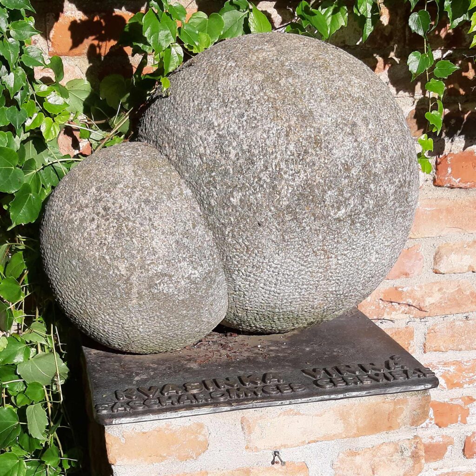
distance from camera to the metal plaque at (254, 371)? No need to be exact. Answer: Around 4ft
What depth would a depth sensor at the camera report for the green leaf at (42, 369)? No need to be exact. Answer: Around 5ft
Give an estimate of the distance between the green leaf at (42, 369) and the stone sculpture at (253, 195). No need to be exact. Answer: Around 2ft
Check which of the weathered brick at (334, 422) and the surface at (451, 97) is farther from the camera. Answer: The surface at (451, 97)
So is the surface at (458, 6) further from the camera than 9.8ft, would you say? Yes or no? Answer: No
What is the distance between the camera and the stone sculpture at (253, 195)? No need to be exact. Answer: Around 4ft
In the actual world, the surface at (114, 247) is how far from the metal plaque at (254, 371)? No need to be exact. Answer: Around 1ft
